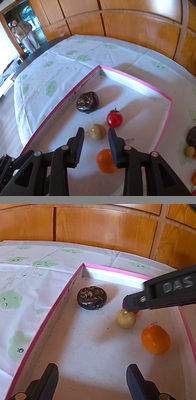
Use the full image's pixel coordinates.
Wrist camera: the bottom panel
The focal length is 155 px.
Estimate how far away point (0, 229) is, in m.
0.558
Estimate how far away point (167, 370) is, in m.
0.174
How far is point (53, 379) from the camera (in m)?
0.102
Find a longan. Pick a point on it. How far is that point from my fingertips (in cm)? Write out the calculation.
Where the fingertips would meet: at (91, 365), depth: about 13.1 cm
Longan: at (126, 318), depth: about 20.4 cm
Forward = object depth - fingertip depth = 20.4 - 13.1 = 7.3 cm
Right of the fingertips: about 4.6 cm
Down from the fingertips: about -4.4 cm
Straight-line distance = sqrt(forward^2 + right^2 + down^2) = sqrt(7.3^2 + 4.6^2 + (-4.4)^2) = 9.7 cm
